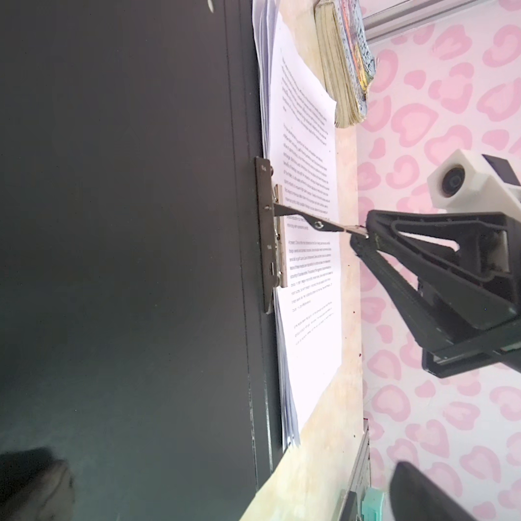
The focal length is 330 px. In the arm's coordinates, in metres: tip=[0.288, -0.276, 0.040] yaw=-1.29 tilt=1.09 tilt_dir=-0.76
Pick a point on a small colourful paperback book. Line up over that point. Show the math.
Small colourful paperback book: at (343, 61)
Where the gripper would land: (120, 447)
Error right in the picture ≈ 0.322 m
Error up in the picture ≈ 0.305 m
Picture right, in the arm's axes = (cos(yaw), sin(yaw)) = (cos(-1.29), sin(-1.29)) = (0.277, -0.961)
Picture up, in the arm's axes = (-sin(yaw), cos(yaw)) = (0.961, 0.277)
Move = error right × picture right + error up × picture up = 0.322 × (0.277, -0.961) + 0.305 × (0.961, 0.277) = (0.382, -0.225) m
Target = tip + move = (0.288, -0.276) + (0.382, -0.225) = (0.670, -0.501) m
Length of the move = √(0.382² + (-0.225)²) = 0.443 m
Lined up before moving (within 0.02 m)? 0.443 ≥ 0.02, so no
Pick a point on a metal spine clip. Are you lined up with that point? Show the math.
Metal spine clip: at (270, 238)
Where the gripper would land: (120, 447)
Error right in the picture ≈ 0.127 m
Error up in the picture ≈ 0.085 m
Picture right, in the arm's axes = (cos(yaw), sin(yaw)) = (cos(-1.29), sin(-1.29)) = (0.277, -0.961)
Picture up, in the arm's axes = (-sin(yaw), cos(yaw)) = (0.961, 0.277)
Move = error right × picture right + error up × picture up = 0.127 × (0.277, -0.961) + 0.085 × (0.961, 0.277) = (0.117, -0.099) m
Target = tip + move = (0.288, -0.276) + (0.117, -0.099) = (0.405, -0.375) m
Length of the move = √(0.117² + (-0.099)²) = 0.153 m
Lined up (within 0.02 m)? 0.153 ≥ 0.02, so no
